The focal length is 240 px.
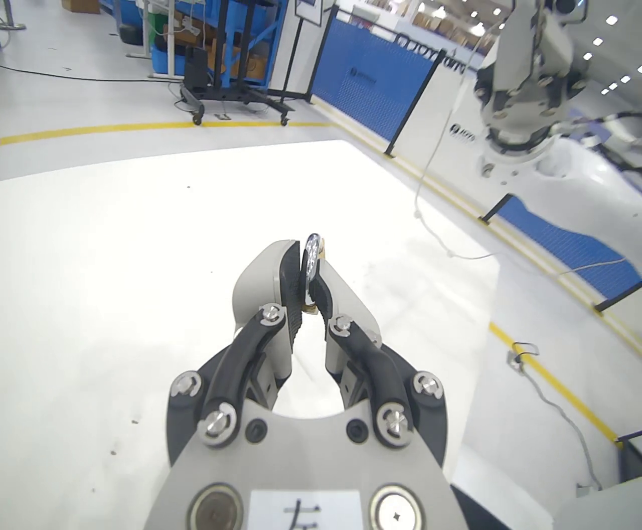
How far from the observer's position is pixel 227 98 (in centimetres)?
215.9

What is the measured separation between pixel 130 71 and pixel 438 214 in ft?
10.576

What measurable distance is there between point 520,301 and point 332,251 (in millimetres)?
2349

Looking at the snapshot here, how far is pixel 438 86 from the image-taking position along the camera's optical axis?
2.485 m

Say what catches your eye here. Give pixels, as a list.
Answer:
- padlock (311,258)

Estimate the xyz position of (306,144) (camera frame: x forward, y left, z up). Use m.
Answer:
(0.627, 0.015, 0.319)

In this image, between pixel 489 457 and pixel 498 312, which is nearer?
pixel 489 457

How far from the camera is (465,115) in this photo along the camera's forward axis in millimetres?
2431

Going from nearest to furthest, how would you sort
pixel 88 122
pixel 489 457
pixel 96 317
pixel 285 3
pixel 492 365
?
pixel 96 317 < pixel 489 457 < pixel 492 365 < pixel 88 122 < pixel 285 3

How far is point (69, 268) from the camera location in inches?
8.97

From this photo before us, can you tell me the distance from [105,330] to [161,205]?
18.1 cm

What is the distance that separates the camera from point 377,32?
2576mm

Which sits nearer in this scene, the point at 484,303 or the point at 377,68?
the point at 484,303

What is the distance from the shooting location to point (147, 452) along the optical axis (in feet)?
0.559

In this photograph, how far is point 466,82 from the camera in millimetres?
2303

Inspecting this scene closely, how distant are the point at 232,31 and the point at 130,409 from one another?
3.147 metres

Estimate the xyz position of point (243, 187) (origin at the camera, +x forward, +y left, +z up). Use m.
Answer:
(0.413, 0.119, 0.134)

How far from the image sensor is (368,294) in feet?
1.188
